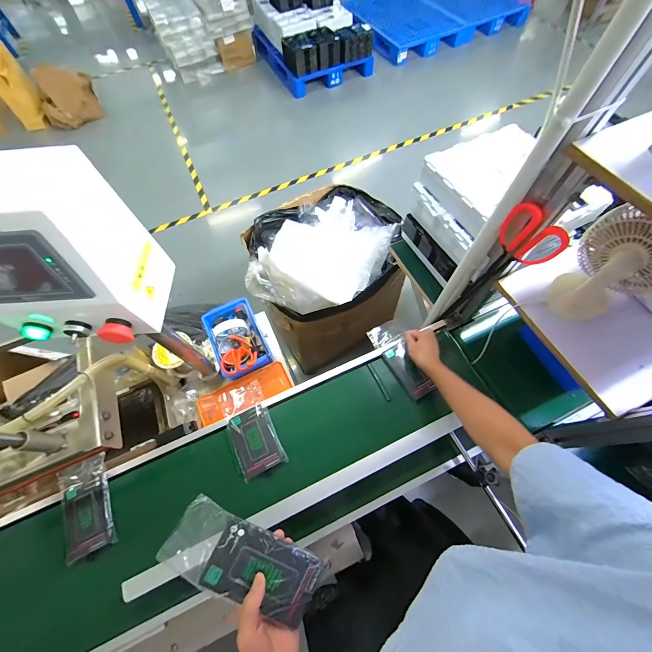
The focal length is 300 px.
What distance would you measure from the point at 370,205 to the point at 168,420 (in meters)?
1.040

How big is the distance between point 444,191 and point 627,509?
657mm

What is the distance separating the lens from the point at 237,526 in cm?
36.5

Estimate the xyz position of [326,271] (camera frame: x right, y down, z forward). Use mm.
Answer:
(3, -199, 1092)

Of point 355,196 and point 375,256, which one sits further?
point 355,196

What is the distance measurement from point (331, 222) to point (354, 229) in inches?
3.71

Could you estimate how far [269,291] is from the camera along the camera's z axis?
40.55 inches

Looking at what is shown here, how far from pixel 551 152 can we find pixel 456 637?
562mm

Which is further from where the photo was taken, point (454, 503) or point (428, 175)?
point (454, 503)

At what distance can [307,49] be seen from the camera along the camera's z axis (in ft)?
6.924

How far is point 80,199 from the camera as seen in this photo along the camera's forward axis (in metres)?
0.305

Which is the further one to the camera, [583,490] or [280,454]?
[280,454]

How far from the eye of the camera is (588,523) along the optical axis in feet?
0.883

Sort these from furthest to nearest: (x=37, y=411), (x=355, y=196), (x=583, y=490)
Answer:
(x=355, y=196) → (x=37, y=411) → (x=583, y=490)

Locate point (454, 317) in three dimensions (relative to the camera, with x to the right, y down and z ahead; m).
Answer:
(0.347, -0.022, 0.803)

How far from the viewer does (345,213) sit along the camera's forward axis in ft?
3.966

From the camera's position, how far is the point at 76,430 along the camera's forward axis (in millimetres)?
478

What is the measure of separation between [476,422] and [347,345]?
0.907 metres

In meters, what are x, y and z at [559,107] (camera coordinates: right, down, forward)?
(0.280, -0.261, 0.355)

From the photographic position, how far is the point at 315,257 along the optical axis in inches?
43.72

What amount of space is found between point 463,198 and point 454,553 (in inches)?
26.07

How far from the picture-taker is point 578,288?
54.1cm

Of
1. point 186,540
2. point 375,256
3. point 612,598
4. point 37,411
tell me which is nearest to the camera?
point 612,598
